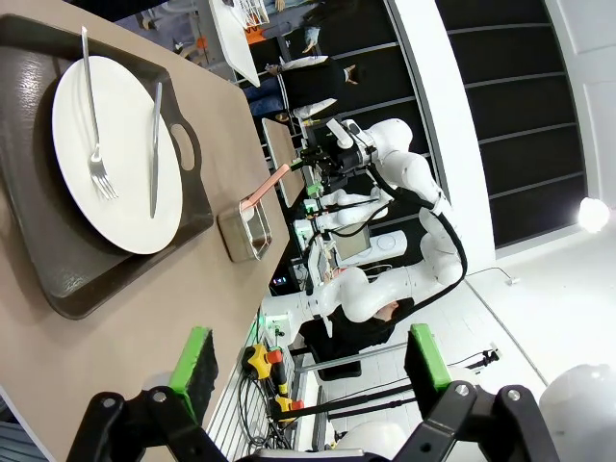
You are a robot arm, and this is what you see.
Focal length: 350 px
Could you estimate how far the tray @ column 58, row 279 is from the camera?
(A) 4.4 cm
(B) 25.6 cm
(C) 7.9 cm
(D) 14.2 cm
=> B
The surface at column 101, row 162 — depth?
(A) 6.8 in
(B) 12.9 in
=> B
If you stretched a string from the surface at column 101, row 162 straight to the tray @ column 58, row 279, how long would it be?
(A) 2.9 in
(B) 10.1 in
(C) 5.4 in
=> C
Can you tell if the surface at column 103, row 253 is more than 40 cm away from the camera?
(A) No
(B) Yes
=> A
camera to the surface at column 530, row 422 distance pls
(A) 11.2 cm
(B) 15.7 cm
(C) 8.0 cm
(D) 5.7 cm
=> C
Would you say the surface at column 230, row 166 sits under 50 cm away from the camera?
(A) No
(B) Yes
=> A
